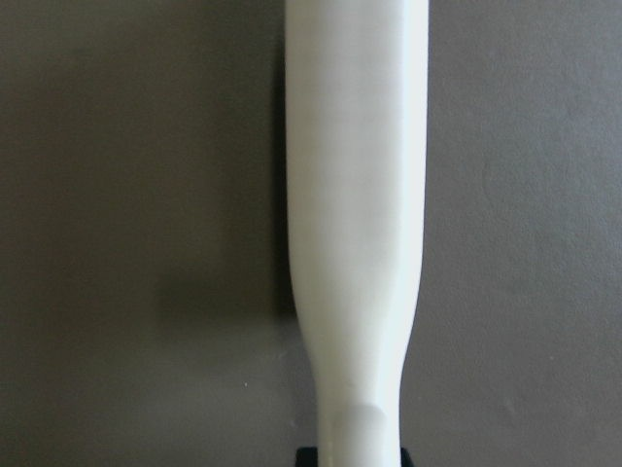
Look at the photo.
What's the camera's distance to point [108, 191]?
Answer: About 18.2cm
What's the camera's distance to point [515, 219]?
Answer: About 18.2cm
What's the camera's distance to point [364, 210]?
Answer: About 12.3cm
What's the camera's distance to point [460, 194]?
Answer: About 18.2cm
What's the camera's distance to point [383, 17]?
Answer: About 12.5cm
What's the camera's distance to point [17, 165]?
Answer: About 18.1cm
